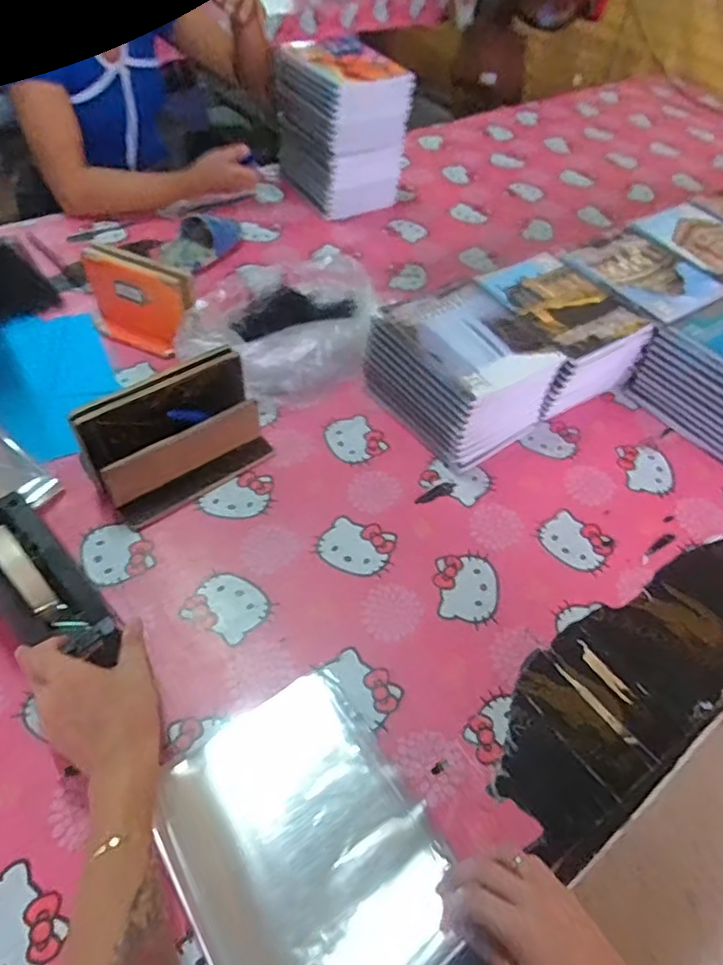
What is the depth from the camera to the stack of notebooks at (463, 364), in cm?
79.6
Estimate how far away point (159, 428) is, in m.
0.649
